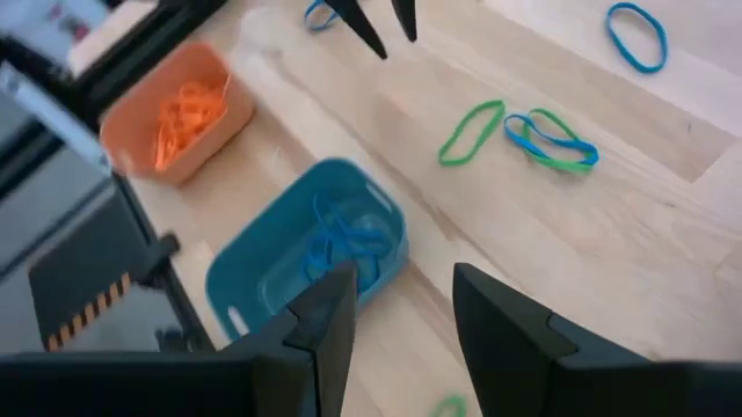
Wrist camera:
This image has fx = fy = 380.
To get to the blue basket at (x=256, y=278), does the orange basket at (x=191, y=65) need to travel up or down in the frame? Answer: down
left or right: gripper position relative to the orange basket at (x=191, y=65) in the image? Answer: right
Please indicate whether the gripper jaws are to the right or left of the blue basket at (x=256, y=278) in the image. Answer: right
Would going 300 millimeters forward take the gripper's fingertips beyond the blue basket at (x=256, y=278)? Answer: yep
